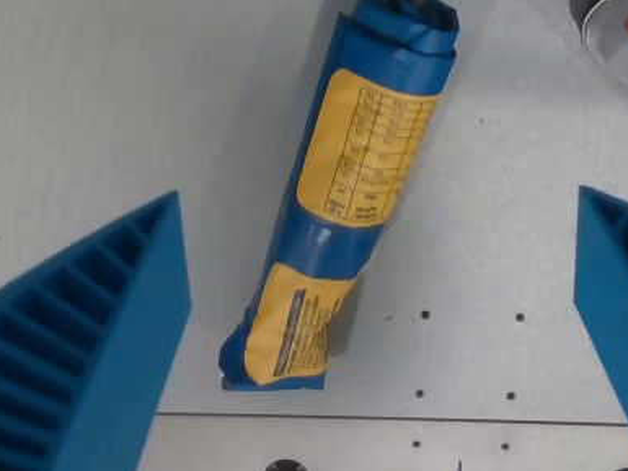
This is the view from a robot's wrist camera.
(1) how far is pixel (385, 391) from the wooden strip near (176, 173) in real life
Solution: Not in view.
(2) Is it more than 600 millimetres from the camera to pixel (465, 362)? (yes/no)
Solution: No.
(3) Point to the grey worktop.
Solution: (74, 15)
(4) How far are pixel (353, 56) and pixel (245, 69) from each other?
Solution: About 47 millimetres.
